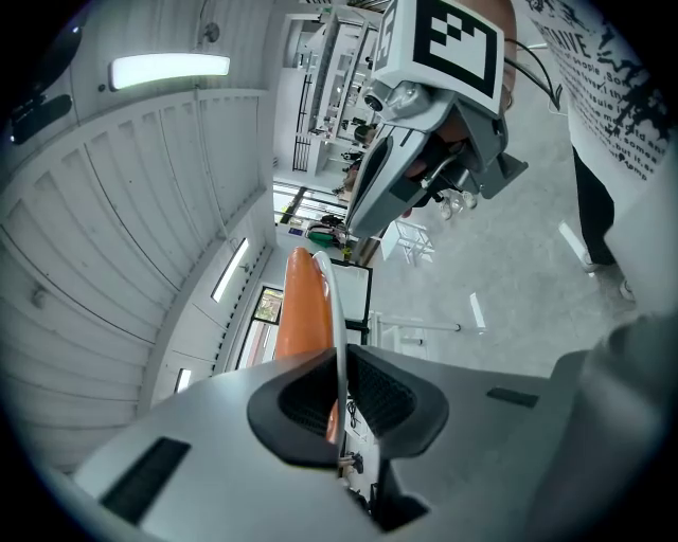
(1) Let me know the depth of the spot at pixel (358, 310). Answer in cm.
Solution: Approximately 94.1 cm
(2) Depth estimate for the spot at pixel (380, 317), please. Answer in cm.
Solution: Approximately 97.9 cm
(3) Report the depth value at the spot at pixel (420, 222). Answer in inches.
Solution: Approximately 78.8 in
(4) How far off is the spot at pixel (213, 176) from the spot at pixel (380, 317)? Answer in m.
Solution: Approximately 2.674 m
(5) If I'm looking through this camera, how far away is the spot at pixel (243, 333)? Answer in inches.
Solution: Approximately 131.5 in
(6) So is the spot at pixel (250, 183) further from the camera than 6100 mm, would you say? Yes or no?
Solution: No
